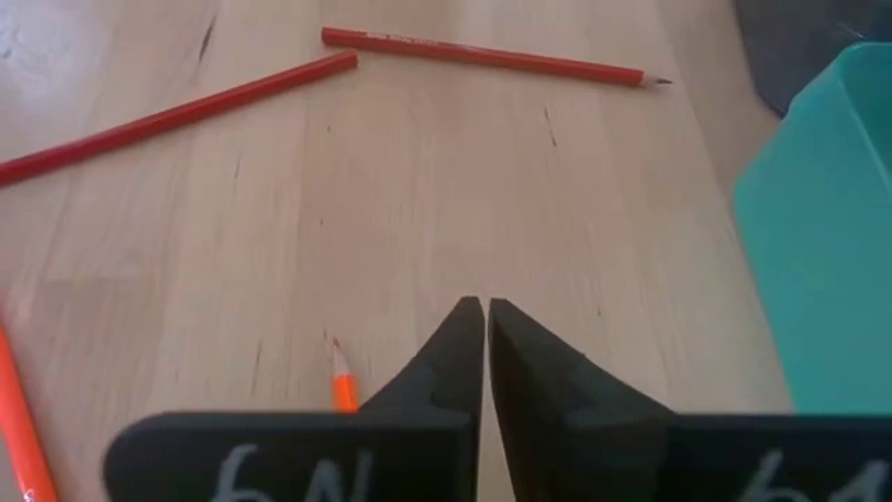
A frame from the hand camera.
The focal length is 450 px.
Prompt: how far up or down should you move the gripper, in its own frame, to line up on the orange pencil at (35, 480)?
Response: down by 6.5 centimetres

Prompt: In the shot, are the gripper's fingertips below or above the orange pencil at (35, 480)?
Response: above

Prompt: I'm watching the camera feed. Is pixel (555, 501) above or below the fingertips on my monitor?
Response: below

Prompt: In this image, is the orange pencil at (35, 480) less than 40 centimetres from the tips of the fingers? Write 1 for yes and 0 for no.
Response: 1

